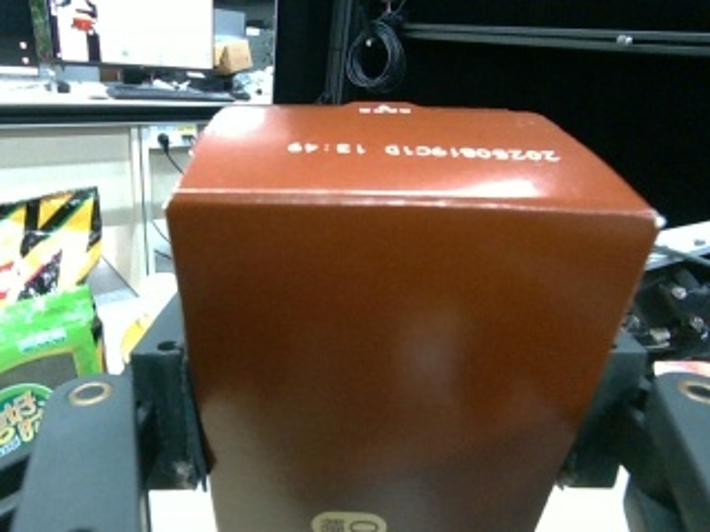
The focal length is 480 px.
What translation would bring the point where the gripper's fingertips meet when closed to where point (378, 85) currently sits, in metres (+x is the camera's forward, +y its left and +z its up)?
(1.219, -0.060, 0.506)

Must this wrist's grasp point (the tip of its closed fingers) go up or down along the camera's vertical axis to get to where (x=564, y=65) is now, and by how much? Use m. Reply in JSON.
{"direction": "up", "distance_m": 0.447}

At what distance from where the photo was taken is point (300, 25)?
1.370 metres

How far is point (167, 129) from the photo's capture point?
5.158 ft

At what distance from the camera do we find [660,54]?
96.0 cm

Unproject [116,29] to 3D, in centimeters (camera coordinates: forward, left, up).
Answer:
(168.9, 86.9, 86.1)

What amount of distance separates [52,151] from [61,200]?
1327 mm

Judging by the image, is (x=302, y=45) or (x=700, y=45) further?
(x=302, y=45)

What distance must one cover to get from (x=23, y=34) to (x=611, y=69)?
1786 millimetres

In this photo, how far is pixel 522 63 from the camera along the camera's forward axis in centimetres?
114.1

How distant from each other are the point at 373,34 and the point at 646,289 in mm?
1218

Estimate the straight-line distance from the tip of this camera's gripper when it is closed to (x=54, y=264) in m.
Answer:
0.302

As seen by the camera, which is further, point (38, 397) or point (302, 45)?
point (302, 45)

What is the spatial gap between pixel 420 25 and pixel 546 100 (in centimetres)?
39.4

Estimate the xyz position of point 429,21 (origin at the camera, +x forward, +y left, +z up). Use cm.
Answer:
(125.7, -19.0, 63.5)

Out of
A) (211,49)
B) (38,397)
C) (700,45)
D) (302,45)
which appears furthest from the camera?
(211,49)

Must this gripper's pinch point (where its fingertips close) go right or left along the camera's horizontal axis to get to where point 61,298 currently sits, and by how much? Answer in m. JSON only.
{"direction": "left", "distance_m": 0.202}

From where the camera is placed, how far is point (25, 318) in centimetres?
30.0

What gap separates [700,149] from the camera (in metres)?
0.965

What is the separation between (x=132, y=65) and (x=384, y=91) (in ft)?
3.472

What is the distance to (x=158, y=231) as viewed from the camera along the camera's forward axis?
1.669 meters

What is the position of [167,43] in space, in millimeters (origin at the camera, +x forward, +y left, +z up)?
(1819, 730, 867)

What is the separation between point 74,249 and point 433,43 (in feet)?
3.842

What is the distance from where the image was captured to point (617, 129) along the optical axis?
1.047 metres

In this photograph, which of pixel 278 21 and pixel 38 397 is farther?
pixel 278 21

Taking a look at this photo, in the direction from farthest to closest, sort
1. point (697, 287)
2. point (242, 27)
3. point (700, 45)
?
point (242, 27) → point (700, 45) → point (697, 287)

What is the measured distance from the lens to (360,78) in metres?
1.361
